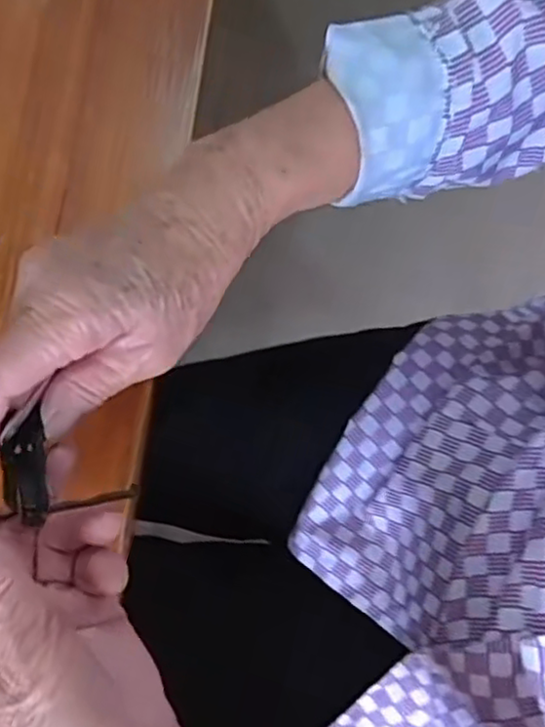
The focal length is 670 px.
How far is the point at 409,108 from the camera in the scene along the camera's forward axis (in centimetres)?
29.4

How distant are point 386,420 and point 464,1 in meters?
0.224

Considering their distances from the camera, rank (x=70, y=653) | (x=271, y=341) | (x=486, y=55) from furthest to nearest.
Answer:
(x=271, y=341) → (x=486, y=55) → (x=70, y=653)

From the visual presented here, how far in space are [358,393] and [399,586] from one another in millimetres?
167

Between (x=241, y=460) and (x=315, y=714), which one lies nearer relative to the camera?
(x=315, y=714)

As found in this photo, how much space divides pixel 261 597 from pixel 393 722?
165 mm

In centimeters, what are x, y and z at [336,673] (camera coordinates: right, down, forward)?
(4.5, 23.4, 49.0)

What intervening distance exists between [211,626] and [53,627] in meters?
0.306

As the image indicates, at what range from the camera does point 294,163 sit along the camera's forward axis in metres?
0.279

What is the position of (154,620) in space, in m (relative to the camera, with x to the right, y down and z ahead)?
(-0.094, 0.203, 0.497)

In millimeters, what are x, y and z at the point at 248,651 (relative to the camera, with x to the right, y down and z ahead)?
(-21, 223, 496)

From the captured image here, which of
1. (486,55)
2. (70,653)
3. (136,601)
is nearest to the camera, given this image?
(70,653)

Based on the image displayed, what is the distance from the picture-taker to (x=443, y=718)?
36.0cm

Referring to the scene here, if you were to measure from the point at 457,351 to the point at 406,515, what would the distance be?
11.0 cm

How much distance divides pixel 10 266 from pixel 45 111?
0.092 metres

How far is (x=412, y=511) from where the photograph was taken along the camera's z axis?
402mm

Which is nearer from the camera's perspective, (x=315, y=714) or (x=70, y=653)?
(x=70, y=653)

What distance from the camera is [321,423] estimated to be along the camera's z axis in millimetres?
533

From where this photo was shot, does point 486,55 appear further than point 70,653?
Yes

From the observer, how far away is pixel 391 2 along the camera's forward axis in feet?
5.470

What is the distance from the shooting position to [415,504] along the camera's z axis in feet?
1.313

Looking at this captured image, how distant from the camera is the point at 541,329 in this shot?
450 mm

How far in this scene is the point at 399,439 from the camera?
43.1 cm
